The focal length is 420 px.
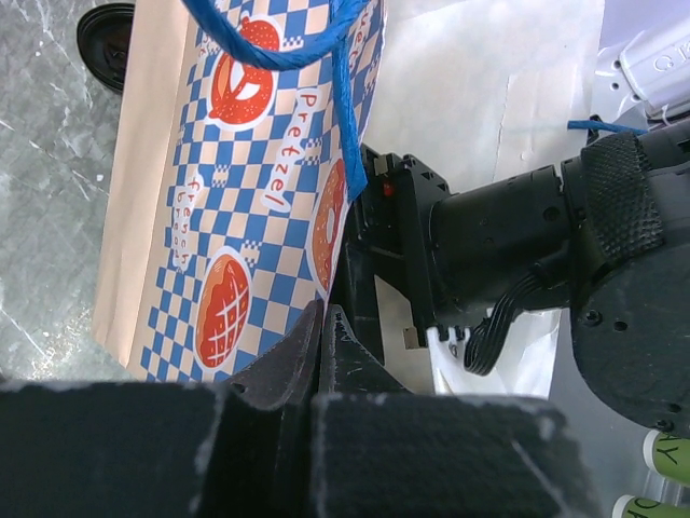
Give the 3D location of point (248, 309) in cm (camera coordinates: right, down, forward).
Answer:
(-3.9, 1.9, 17.2)

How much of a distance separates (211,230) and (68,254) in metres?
0.25

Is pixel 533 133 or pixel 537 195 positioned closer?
pixel 537 195

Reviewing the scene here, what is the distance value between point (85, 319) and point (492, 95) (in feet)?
1.21

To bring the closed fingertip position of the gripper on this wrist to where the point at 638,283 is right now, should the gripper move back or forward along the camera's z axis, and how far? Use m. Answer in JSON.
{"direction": "back", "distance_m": 0.054}

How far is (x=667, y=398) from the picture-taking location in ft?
0.33

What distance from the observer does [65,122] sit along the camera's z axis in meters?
0.38

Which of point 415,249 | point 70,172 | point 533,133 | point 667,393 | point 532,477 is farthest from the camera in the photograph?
point 70,172

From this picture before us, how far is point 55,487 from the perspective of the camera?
2.9 centimetres

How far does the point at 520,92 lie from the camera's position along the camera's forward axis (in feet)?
0.87

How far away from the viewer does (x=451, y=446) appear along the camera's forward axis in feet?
0.10

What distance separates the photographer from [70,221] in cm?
36.8

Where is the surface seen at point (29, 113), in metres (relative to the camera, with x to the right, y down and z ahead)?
(-0.275, -0.130, 0.366)

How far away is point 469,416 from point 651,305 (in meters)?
0.09

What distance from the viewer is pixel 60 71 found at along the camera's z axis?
1.245 feet

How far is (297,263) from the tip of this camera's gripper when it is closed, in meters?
0.02

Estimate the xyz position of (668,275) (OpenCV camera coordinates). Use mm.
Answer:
(72, 3, 92)

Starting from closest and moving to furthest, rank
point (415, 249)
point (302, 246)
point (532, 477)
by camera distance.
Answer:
point (532, 477) → point (302, 246) → point (415, 249)

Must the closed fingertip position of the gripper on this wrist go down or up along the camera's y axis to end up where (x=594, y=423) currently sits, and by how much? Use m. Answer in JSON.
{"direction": "down", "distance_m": 0.207}

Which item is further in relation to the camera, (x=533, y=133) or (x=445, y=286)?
(x=533, y=133)

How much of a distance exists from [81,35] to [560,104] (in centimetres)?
39.9

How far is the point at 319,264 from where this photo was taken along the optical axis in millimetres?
153

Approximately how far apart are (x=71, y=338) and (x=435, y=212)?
0.33 m

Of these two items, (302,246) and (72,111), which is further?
(72,111)

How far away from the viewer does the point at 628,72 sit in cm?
41.5

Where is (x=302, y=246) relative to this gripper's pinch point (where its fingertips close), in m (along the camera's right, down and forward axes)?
(-0.010, -0.023, 0.011)

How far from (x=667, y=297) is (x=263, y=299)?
129 mm
